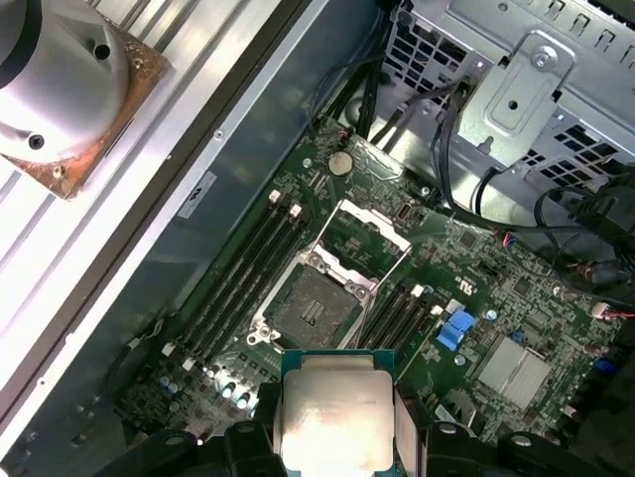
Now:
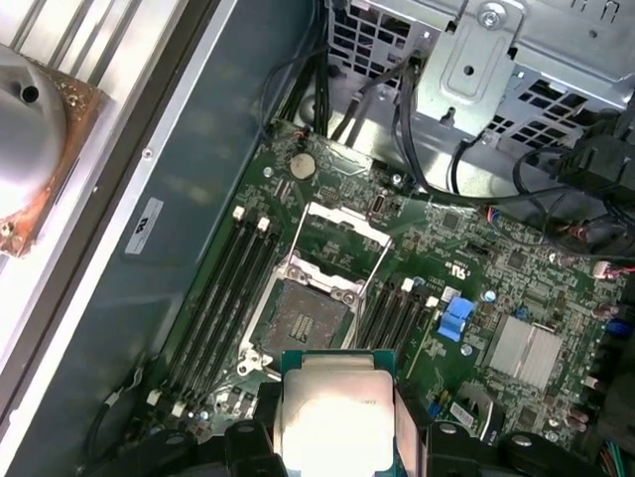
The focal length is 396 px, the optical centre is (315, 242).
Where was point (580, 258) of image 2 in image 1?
[583, 296]
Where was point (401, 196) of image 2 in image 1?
[426, 207]
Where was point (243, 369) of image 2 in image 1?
[252, 339]
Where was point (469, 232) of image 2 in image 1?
[483, 252]
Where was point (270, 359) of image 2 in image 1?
[278, 334]
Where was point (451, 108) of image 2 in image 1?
[490, 137]
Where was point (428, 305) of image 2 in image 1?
[432, 313]
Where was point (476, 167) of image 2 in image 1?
[502, 193]
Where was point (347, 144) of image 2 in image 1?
[385, 150]
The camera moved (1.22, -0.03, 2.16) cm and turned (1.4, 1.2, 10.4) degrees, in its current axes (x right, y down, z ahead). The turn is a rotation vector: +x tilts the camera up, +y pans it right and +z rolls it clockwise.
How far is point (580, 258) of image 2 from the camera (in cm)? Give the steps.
In image 1: (583, 296)
Lens distortion: small
Corrected for the turn = (583, 296) rotated by (-1.4, -1.2, -10.4) degrees = (578, 257)
Parallax in x = 578 - 580 = -2 px, too small to triangulate
Depth by eye ~ 30.2 cm
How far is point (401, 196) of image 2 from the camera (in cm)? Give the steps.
In image 1: (426, 207)
Lens distortion: small
Corrected for the turn = (426, 207) rotated by (-1.4, -1.2, -10.4) degrees = (410, 198)
Parallax in x = 410 - 401 = 9 px, too small to triangulate
Depth by eye ~ 30.8 cm
